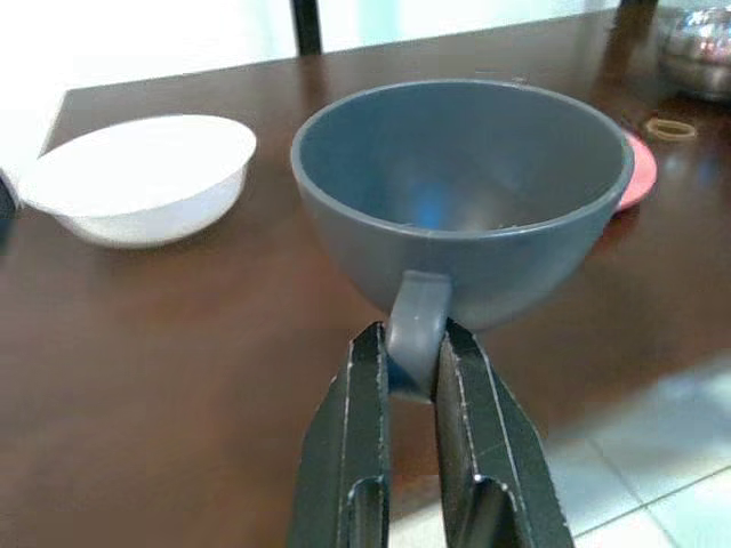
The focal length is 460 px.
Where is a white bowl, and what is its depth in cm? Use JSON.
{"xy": [126, 168], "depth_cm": 35.6}
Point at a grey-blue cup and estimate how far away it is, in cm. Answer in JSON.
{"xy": [458, 196], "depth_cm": 18.3}
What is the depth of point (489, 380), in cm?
8.0
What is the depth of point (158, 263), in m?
0.299
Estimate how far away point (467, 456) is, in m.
0.067
